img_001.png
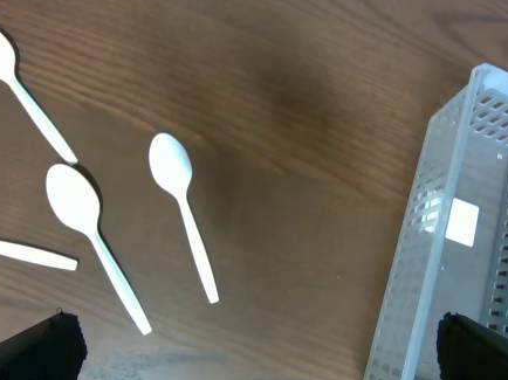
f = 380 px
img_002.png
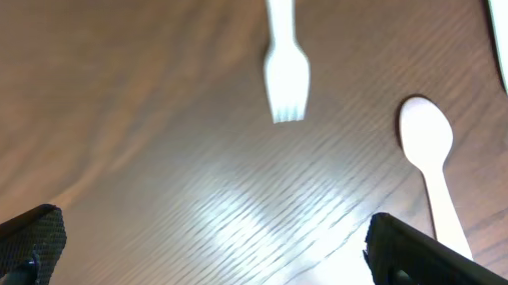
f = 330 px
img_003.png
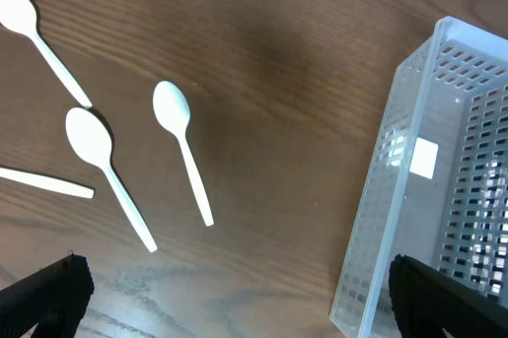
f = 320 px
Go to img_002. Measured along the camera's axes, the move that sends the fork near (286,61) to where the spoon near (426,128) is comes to 4 inches right, 2 inches down and 0 inches forward.
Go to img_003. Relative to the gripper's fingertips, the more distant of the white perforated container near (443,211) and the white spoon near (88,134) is the white perforated container.
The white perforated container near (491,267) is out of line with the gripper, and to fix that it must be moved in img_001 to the left.
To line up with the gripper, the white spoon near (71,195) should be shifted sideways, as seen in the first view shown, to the right.
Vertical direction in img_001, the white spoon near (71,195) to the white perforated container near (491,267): down.
